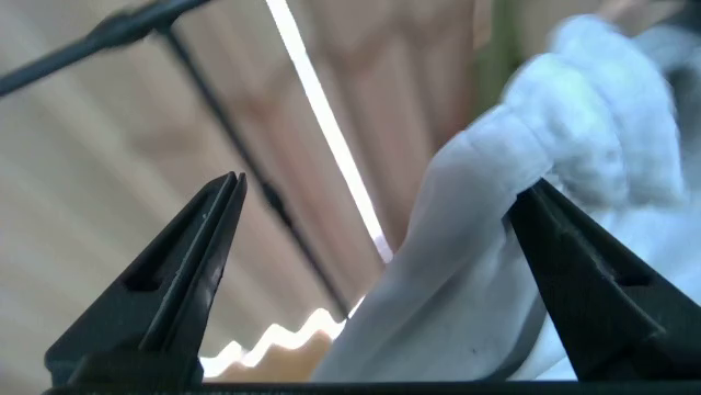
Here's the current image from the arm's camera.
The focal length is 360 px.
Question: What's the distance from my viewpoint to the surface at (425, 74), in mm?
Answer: 787 millimeters.

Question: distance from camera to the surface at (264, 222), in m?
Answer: 0.970 meters.

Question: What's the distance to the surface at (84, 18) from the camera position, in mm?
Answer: 582 millimeters.

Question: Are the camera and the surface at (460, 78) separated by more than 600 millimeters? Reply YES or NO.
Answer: YES.

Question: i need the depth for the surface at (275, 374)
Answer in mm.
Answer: 1280 millimeters.

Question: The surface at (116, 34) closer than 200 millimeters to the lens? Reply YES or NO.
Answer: NO.

